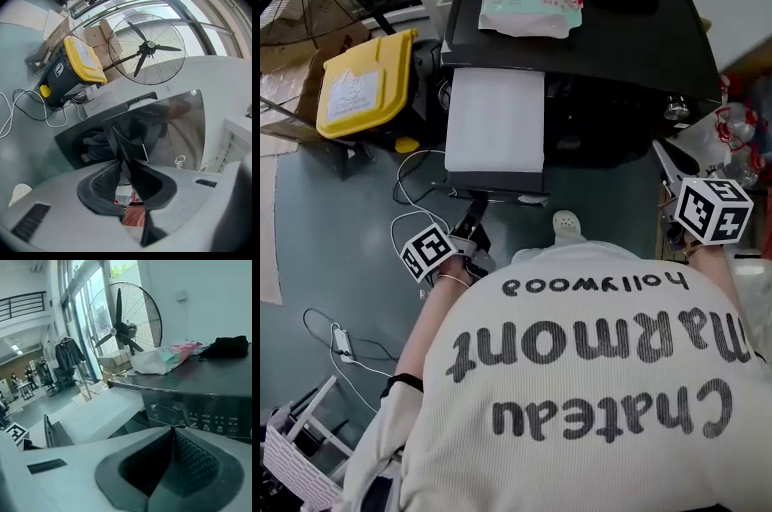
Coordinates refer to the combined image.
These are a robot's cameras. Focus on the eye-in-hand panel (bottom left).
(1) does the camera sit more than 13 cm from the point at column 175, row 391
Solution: Yes
